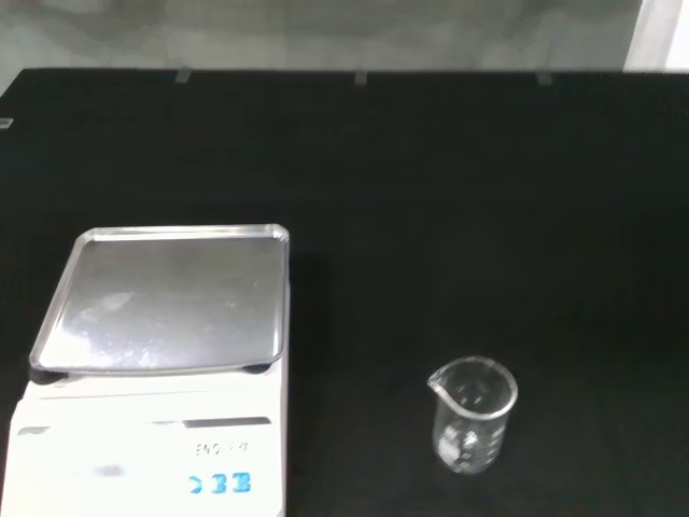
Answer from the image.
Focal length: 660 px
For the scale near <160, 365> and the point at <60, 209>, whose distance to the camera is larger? the point at <60, 209>
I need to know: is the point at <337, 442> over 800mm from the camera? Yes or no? no
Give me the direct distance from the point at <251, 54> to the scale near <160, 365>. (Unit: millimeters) 922mm
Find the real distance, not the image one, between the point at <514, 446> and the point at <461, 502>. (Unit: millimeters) 65mm
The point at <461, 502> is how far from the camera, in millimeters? 477mm
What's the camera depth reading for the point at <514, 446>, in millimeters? 511mm
